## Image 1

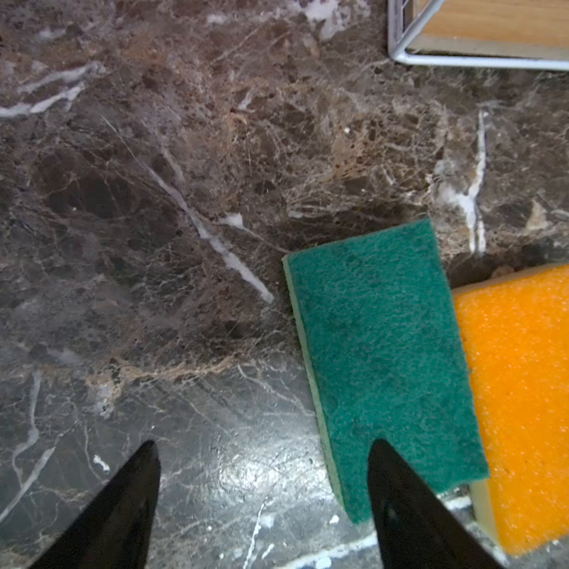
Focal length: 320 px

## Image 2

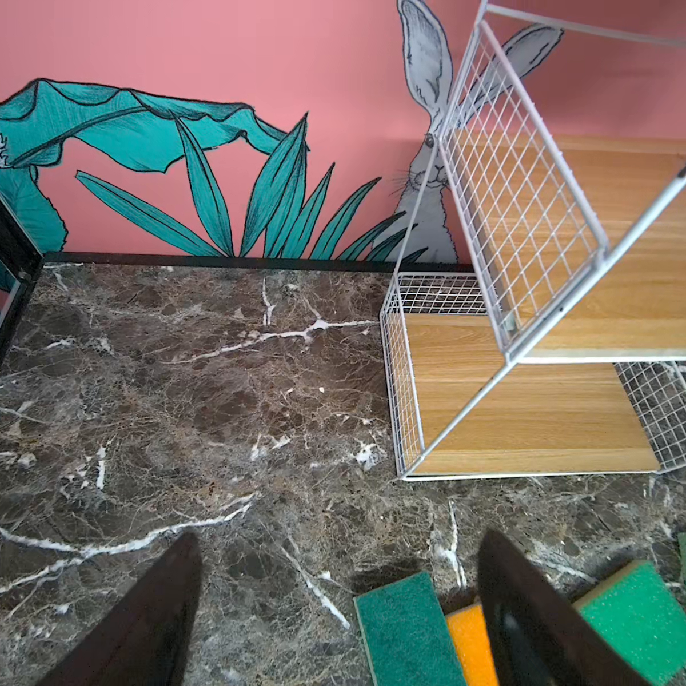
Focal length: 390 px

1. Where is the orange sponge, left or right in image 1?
right
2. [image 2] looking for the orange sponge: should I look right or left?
right
